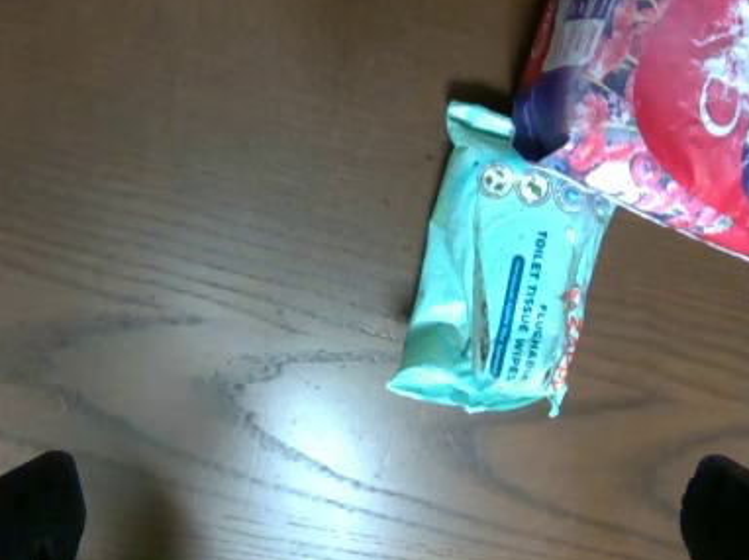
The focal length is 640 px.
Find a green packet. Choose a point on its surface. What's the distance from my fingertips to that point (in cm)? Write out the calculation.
Where the fingertips would meet: pixel (373, 492), depth ≈ 9.5 cm
Green packet: pixel (516, 230), depth ≈ 24.8 cm
Forward = object depth - fingertip depth = 24.8 - 9.5 = 15.3 cm
Right of the fingertips ≈ 5.4 cm
Down from the fingertips ≈ -4.8 cm
Total distance = √(forward² + right² + down²) = √(15.3² + 5.4² + (-4.8)²) = 16.9 cm
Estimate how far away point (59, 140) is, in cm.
26.0
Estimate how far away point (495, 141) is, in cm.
24.9
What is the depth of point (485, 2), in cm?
25.6
